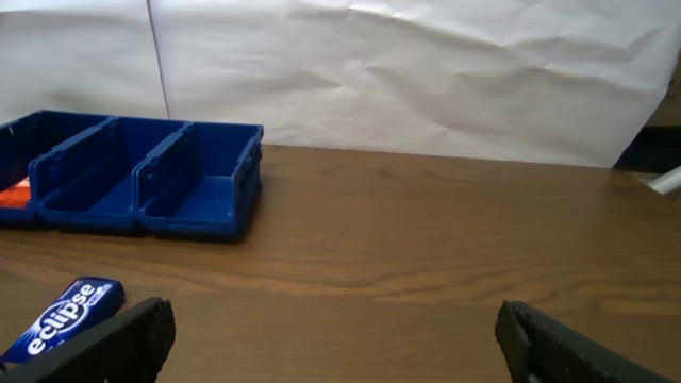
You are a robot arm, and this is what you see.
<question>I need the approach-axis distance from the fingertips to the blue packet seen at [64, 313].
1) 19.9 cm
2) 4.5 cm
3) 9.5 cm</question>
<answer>3)</answer>
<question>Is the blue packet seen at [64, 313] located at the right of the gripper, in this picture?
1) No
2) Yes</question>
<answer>1)</answer>
